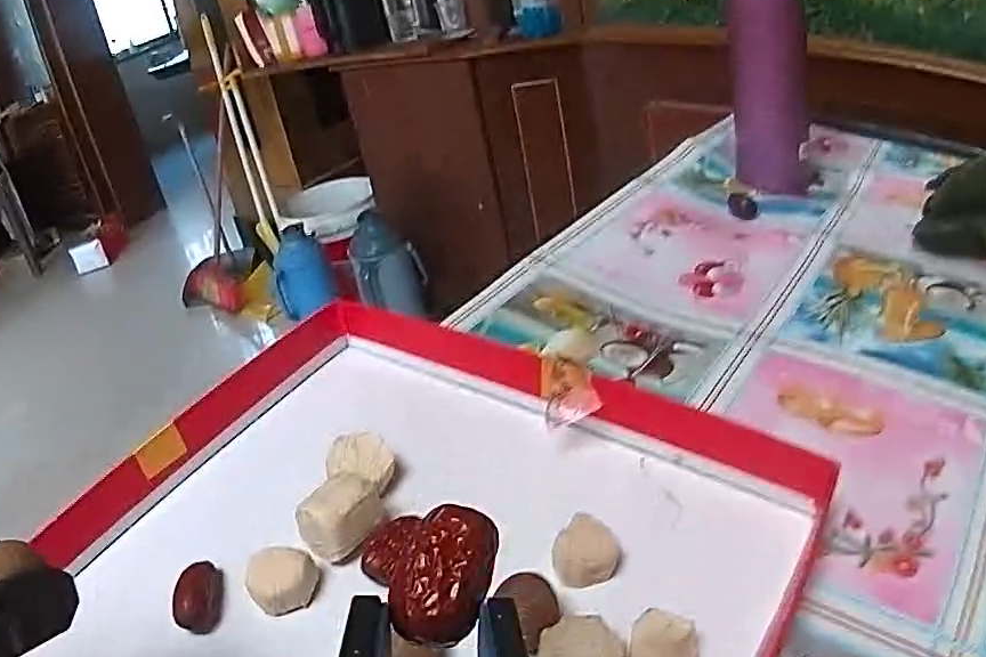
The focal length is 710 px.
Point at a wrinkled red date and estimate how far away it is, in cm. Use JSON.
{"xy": [443, 572], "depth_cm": 12.0}
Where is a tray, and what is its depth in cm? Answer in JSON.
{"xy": [716, 510], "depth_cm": 25.6}
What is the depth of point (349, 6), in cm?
145.6
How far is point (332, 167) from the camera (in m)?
2.105
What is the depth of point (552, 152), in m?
1.456
